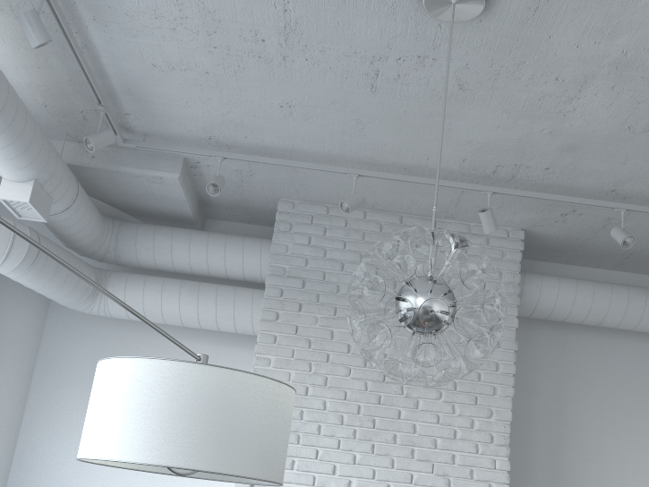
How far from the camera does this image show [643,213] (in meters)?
4.82

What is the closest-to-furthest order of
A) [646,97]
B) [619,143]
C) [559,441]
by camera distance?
[646,97], [619,143], [559,441]

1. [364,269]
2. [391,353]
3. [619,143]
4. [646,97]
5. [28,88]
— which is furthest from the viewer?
[28,88]

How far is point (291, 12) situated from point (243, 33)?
30 cm

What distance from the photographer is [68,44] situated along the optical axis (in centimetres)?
374

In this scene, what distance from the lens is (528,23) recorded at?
3.25 m

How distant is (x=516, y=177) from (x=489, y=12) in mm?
1548

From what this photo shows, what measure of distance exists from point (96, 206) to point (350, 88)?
2341mm

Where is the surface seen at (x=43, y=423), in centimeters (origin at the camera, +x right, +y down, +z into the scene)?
(-190, 122, 541)

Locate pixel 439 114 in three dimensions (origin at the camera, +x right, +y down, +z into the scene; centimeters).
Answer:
(59, -65, 403)

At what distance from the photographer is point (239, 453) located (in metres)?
1.53

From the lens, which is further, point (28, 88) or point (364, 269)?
point (28, 88)

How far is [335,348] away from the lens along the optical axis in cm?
500

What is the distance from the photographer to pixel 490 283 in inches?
203

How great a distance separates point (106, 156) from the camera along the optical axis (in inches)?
194

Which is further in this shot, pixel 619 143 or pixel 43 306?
pixel 43 306

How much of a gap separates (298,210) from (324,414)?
1.36m

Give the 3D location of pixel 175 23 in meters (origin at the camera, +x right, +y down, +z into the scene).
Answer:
(-0.66, -0.97, 3.60)

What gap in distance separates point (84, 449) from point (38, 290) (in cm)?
354

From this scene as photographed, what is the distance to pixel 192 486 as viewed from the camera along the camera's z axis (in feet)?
17.3

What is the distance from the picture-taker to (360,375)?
4946mm

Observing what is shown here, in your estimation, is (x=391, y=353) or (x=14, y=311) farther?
(x=14, y=311)

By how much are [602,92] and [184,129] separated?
2.27 m
